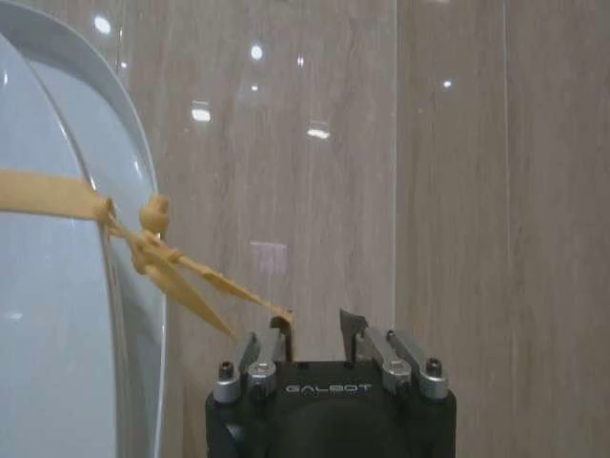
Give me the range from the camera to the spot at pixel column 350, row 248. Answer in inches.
20.5

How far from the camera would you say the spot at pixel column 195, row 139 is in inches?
20.1

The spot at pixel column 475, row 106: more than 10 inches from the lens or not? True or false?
true

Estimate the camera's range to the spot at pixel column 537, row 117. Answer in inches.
13.1

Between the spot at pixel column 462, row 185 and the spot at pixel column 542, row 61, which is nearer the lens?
spot at pixel column 542, row 61

